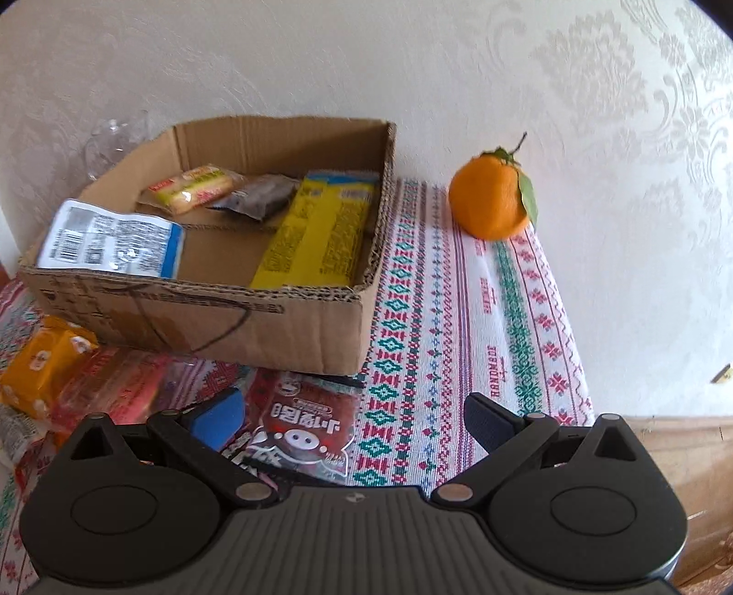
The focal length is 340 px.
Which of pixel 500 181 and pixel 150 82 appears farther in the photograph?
pixel 150 82

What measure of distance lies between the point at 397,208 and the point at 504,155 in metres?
0.122

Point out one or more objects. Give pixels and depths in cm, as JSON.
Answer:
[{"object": "dark pig-print packet", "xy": [303, 430], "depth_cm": 16.2}, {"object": "white-blue packet", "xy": [110, 240], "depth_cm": 20.4}, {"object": "long yellow pack", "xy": [320, 233], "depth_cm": 24.0}, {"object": "patterned tablecloth", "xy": [458, 321], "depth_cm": 23.7}, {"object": "shallow cardboard box", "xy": [298, 329], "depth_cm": 15.5}, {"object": "leaf", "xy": [527, 197], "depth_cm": 26.7}]

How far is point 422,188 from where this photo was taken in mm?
369

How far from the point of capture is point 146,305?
15.4 centimetres

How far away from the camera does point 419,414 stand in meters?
0.185

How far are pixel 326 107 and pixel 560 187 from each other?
295mm

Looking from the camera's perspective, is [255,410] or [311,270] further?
[311,270]

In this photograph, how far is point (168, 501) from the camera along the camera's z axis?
5.0 centimetres

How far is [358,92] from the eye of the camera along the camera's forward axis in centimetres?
31.3

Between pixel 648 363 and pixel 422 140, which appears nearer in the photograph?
pixel 422 140

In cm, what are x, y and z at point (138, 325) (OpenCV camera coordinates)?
(-12.7, 0.7, 17.1)

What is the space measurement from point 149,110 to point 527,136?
480 mm

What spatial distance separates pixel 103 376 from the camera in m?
0.152

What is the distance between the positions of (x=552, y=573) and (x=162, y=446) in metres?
0.085

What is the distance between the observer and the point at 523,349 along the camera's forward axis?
8.68 inches

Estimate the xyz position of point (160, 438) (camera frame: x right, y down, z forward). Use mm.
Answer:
(-47, 30, 69)

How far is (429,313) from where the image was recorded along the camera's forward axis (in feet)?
0.790
